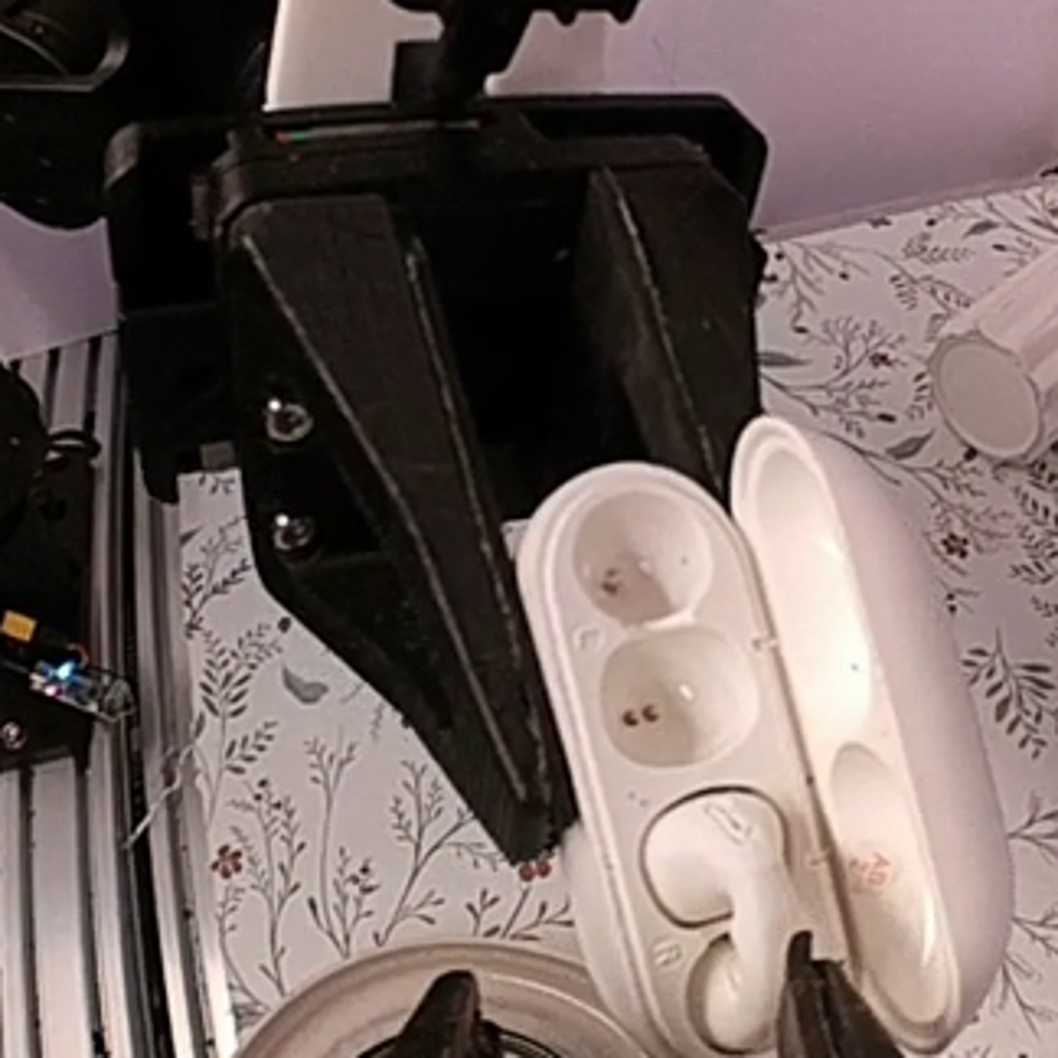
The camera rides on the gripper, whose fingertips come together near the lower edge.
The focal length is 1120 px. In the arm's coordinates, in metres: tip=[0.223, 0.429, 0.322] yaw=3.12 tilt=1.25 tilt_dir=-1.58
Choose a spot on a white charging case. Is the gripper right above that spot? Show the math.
White charging case: pixel (765, 651)
Spot straight below the gripper: (639, 1026)
Gap right in the image ≈ 0.014 m
Gap up in the image ≈ 0.034 m
Image right, in the arm's axes = (cos(yaw), sin(yaw)) = (cos(3.12), sin(3.12)) = (-1.000, 0.022)
Image up, in the arm's axes = (-sin(yaw), cos(yaw)) = (-0.022, -1.000)
Move = gap right × image right + gap up × image up = 0.014 × (-1.000, 0.022) + 0.034 × (-0.022, -1.000) = (-0.015, -0.034) m
New position = tip + move = (0.223, 0.429) + (-0.015, -0.034) = (0.208, 0.395) m
Distance to move = √((-0.015)² + (-0.034)²) = 0.037 m
Lined up (within 0.02 m)? 0.037 ≥ 0.02, so no
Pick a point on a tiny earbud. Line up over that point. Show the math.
Tiny earbud: pixel (716, 847)
Spot straight below the gripper: (639, 1026)
Gap right in the image ≈ 0.009 m
Gap up in the image ≈ 0.014 m
Image right, in the arm's axes = (cos(yaw), sin(yaw)) = (cos(3.12), sin(3.12)) = (-1.000, 0.022)
Image up, in the arm's axes = (-sin(yaw), cos(yaw)) = (-0.022, -1.000)
Move = gap right × image right + gap up × image up = 0.009 × (-1.000, 0.022) + 0.014 × (-0.022, -1.000) = (-0.009, -0.014) m
New position = tip + move = (0.223, 0.429) + (-0.009, -0.014) = (0.214, 0.415) m
Distance to move = √((-0.009)² + (-0.014)²) = 0.017 m
Lined up before moving (within 0.02 m)? 0.017 < 0.02, so yes
